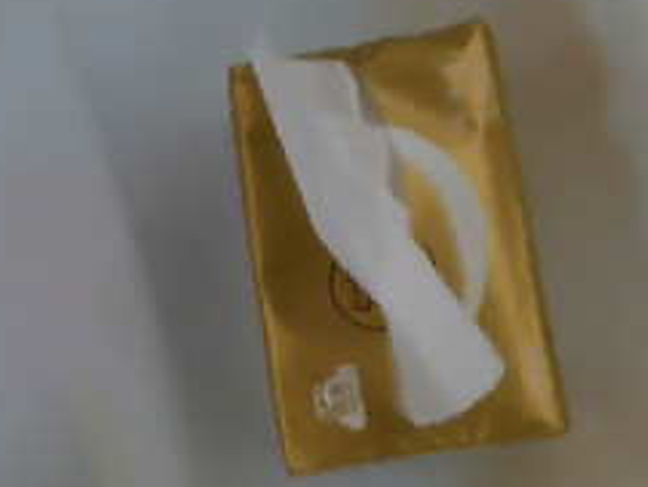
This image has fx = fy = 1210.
Prompt: Where in the image can you see the box? Write "None" for anything that's not in the picture.
Response: [501, 305]

